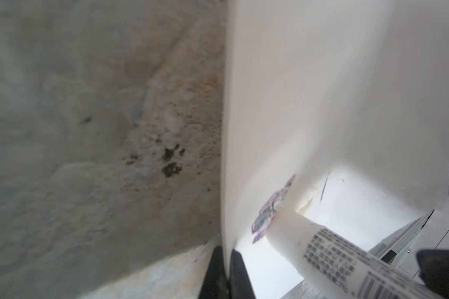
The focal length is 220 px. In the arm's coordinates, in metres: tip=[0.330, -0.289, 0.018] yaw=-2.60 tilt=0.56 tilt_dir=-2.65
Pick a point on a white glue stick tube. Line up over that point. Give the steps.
White glue stick tube: at (361, 284)
Spot straight below the gripper: (208, 241)
Error right in the picture ≈ 0.039 m
Error up in the picture ≈ 0.003 m
Picture right, in the arm's axes = (cos(yaw), sin(yaw)) = (cos(-2.60), sin(-2.60)) = (-0.857, -0.516)
Picture up, in the arm's axes = (-sin(yaw), cos(yaw)) = (0.516, -0.857)
Move = error right * picture right + error up * picture up = 0.039 * (-0.857, -0.516) + 0.003 * (0.516, -0.857) = (-0.032, -0.023) m
Target = tip + move = (0.330, -0.289) + (-0.032, -0.023) = (0.298, -0.312) m
Length of the move = sqrt((-0.032)^2 + (-0.023)^2) = 0.039 m
Lined up before moving (within 0.02 m)? 0.039 >= 0.02, so no
